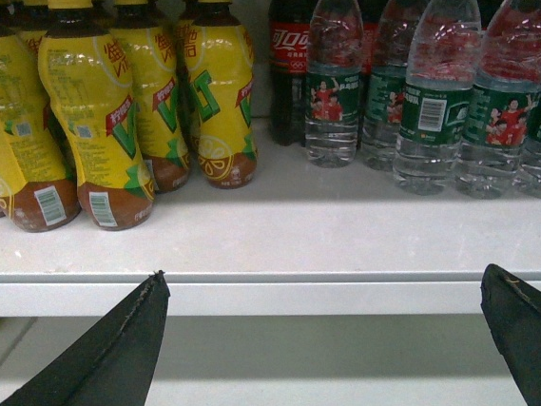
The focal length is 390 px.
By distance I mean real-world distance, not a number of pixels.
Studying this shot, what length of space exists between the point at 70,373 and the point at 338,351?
0.516 meters

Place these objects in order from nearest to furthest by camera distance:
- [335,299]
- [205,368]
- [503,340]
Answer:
[503,340] → [335,299] → [205,368]

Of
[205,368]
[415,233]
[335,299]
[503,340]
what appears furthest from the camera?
[205,368]

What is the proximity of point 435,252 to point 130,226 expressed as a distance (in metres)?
0.278

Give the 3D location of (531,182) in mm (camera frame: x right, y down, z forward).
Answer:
(278, -22, 387)

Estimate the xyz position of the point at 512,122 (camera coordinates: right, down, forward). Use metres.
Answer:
(0.229, -0.077, 0.345)

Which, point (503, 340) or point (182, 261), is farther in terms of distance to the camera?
point (182, 261)

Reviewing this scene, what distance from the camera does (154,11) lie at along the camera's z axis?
372 millimetres

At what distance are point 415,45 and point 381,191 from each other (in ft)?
0.501

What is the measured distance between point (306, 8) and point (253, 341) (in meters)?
0.449

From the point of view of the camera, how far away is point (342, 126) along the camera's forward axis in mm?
440

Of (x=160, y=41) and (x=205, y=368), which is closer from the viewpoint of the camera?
(x=160, y=41)

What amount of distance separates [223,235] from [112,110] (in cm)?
14.1

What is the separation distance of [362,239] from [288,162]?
179 millimetres

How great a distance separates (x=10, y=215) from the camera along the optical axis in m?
0.348

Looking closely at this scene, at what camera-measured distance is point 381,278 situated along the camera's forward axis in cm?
30.4

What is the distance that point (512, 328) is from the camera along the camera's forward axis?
0.085 meters

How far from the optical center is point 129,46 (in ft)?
1.115

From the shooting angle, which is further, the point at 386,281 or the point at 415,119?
the point at 415,119

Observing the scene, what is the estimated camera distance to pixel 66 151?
14.12 inches

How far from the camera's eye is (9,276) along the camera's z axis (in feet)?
1.035

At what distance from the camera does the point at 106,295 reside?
1.018 ft

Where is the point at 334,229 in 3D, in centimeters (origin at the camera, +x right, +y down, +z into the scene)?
(6.0, 2.5, 35.6)
